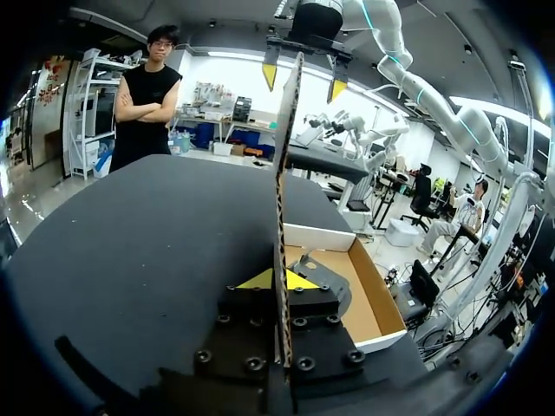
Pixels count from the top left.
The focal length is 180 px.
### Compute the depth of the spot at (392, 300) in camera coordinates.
18.1 cm.

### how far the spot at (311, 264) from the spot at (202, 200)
26.1 cm.

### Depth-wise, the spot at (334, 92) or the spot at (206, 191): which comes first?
The spot at (334, 92).

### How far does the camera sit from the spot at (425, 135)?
435.2 cm.

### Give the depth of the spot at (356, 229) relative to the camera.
184.2 cm.

